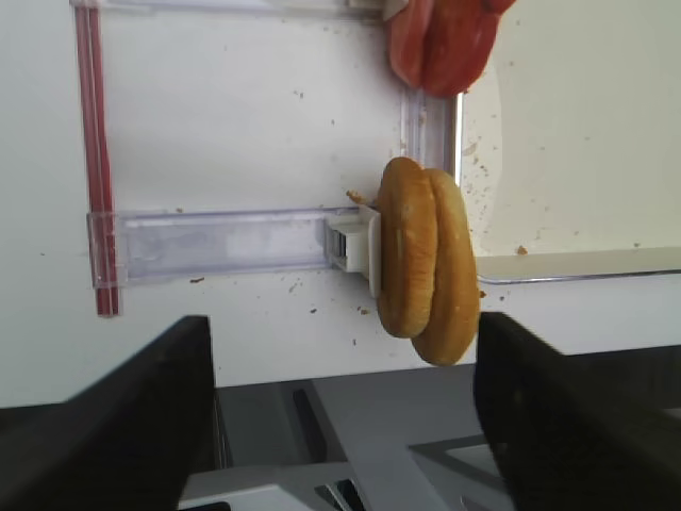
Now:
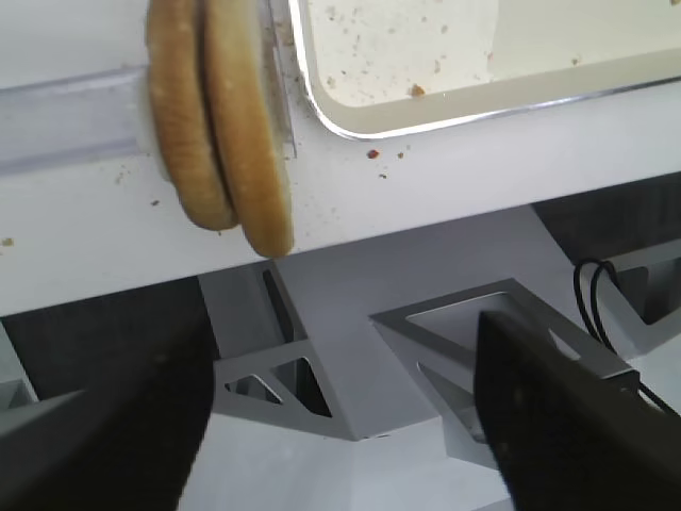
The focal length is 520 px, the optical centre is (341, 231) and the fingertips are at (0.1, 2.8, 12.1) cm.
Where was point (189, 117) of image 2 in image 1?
[430, 255]
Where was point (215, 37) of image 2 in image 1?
[446, 205]
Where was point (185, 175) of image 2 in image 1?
[417, 293]
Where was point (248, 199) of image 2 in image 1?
[459, 317]
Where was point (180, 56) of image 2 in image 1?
[430, 215]
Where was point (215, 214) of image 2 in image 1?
[422, 325]
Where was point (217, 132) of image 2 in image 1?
[441, 267]
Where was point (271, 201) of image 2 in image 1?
[472, 320]
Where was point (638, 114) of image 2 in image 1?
out of view
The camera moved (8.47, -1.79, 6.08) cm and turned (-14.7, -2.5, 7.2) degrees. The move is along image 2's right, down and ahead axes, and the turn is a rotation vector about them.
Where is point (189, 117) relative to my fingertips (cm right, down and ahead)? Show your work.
In image 1: (430, 255)
Lens distortion: small
Without the rotation = (430, 255) rotated by (14.7, 2.5, -7.2) degrees = (450, 107)
Parallax in x = 450 - 189 = 261 px
Pixels from centre = 450 - 341 = 109 px
Depth = (focal length * move right - pixels from centre * move ahead) / parallax = (520 * 8.47 - 109 * 6.08) / 261 = (4404.4 - 662.72) / 261 = 3741.68 / 261 = 14.3 cm
Right of the camera = (x - centre x) * depth / focal length = (189 - 341) * 14.3 / 520 = -4.2 cm
Down from the camera = (y - centre y) * depth / focal length = (117 - 231) * 14.3 / 520 = -3.1 cm
Offset = (right, down, depth) - fingertips = (-4.2, -3.1, 14.3) - (0.1, 2.8, 12.1) = (-4.3, -5.9, 2.2) cm
Between the fingers? no
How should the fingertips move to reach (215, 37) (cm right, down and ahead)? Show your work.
In image 1: (446, 205)
Lens distortion: small
Without the rotation = (446, 205) rotated by (14.7, 2.5, -7.2) degrees = (463, 50)
Parallax in x = 463 - 215 = 248 px
Pixels from centre = 463 - 341 = 122 px
Depth = (focal length * move right - pixels from centre * move ahead) / parallax = (520 * 8.47 - 122 * 6.08) / 248 = (4404.4 - 741.76) / 248 = 3662.64 / 248 = 14.8 cm
Right of the camera = (x - centre x) * depth / focal length = (215 - 341) * 14.8 / 520 = -3.6 cm
Down from the camera = (y - centre y) * depth / focal length = (37 - 231) * 14.8 / 520 = -5.5 cm
Offset = (right, down, depth) - fingertips = (-3.6, -5.5, 14.8) - (0.1, 2.8, 12.1) = (-3.7, -8.3, 2.7) cm
Between the fingers? no
